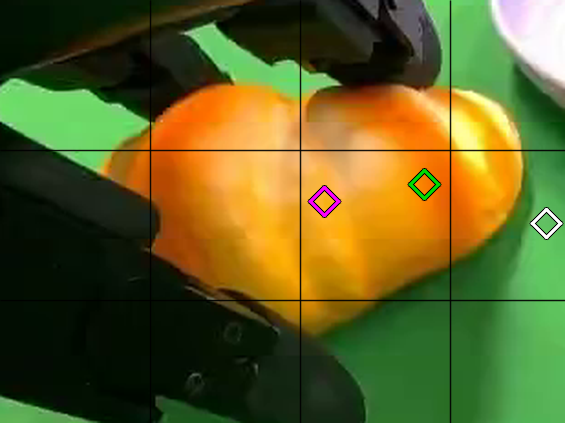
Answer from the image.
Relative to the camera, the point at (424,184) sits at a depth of 151 millimetres.
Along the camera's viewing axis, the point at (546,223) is 180 millimetres out.
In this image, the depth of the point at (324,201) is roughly 146 millimetres.
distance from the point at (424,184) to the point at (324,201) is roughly 22 millimetres
